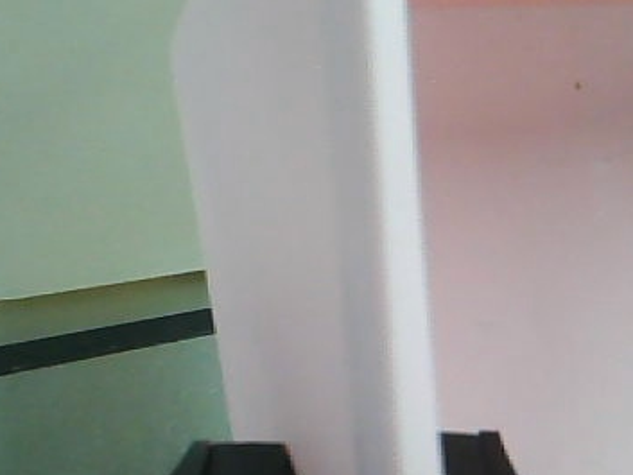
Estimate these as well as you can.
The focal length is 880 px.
Where along the depth axis is the surface at 88,454, counting from the camera? Answer: Around 37.7 centimeters.
Which of the surface at 623,253 or the surface at 366,208 is the shorter distance from the camera? Answer: The surface at 366,208.
As seen in the photo, which lies farther from the camera: the surface at 70,113 or the surface at 173,278? Answer: The surface at 173,278.
Please compare the surface at 474,244 and the surface at 13,449 and say which is nearer to the camera. Answer: The surface at 474,244.
